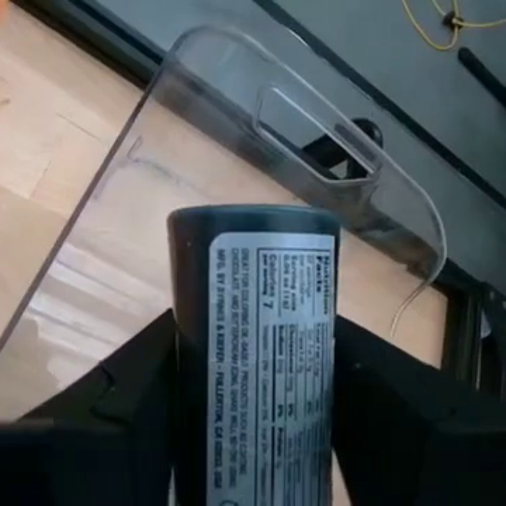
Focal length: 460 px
**Is the dark little bottle less than 0.8 inches away from the gripper tips or not? Yes or no?**
no

